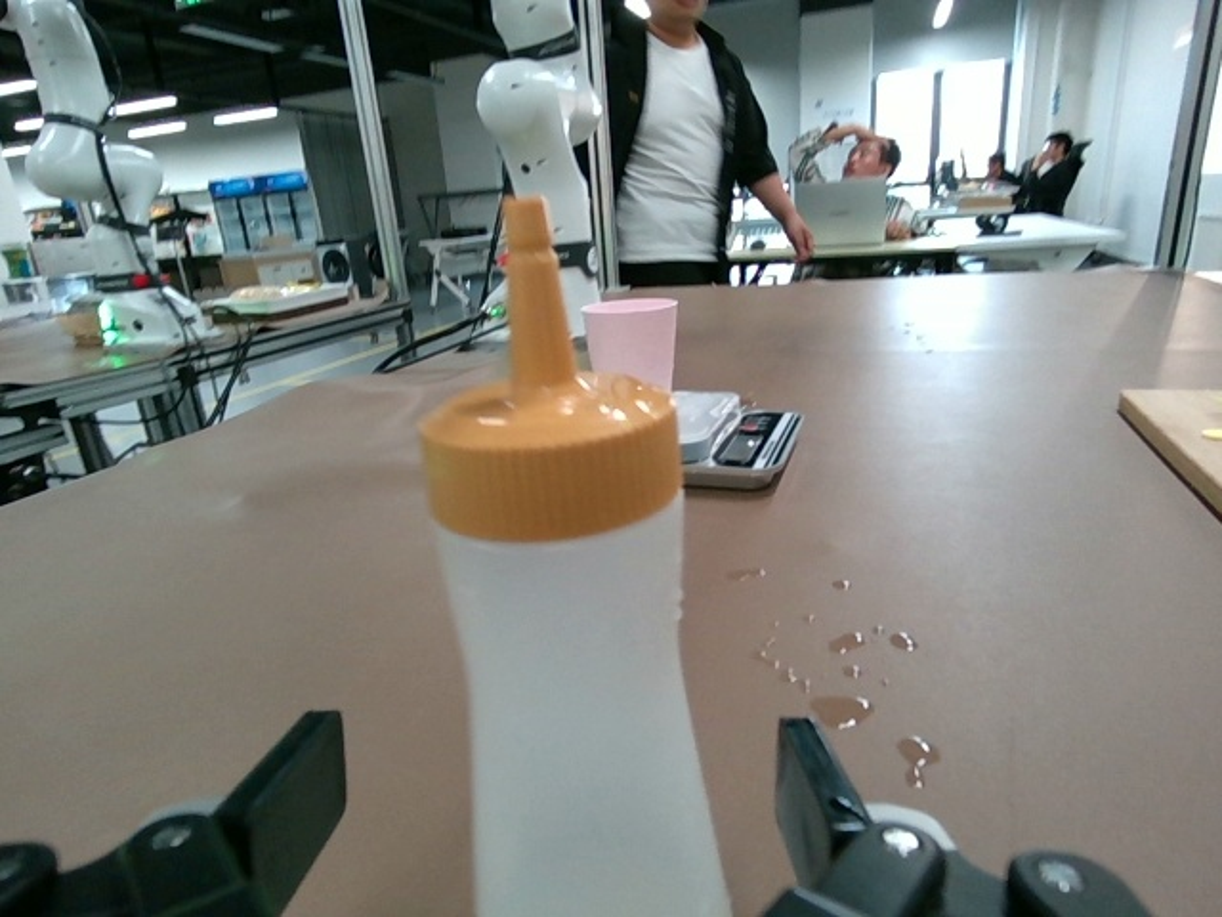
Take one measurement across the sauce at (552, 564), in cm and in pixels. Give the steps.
True size ≈ 4.8 cm
Opposite edges: (444, 576), (681, 551)
Size in the image = √((681 - 444)² + (576 - 551)²) = 238 px
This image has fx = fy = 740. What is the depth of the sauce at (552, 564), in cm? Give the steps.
Depth = focal length × true size / size in the image = 740 × 4.8 / 238 = 14.9 cm
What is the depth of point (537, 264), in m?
0.140
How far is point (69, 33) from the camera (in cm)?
135.4
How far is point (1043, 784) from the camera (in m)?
0.252
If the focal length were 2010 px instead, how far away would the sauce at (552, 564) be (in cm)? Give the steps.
Depth = focal length × true size / size in the image = 2010 × 4.8 / 238 = 40.5 cm
